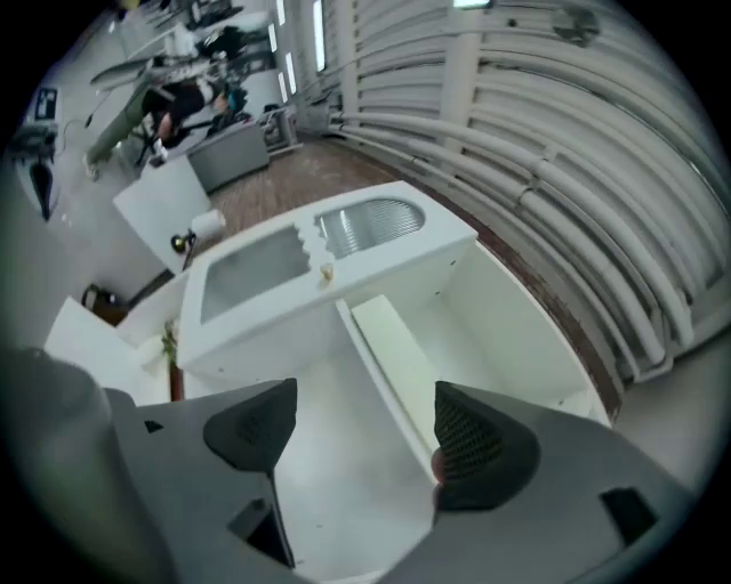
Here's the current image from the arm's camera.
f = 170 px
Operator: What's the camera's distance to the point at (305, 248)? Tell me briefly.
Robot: Maybe 32.7 cm.
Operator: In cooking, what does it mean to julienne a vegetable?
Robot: Cut it into thin matchstick strips.
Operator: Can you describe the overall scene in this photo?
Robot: A gripper with two dark-tipped fingers reaches over a white piece of furniture with open compartments and a door with translucent panels. Behind it is a brown floor area, with ribbed white walls and pipes on one side. In the upper left there are people and equipment in a brightly lit workspace.
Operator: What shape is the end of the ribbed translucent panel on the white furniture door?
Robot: Rounded, like an arch.
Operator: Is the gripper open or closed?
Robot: It is open.
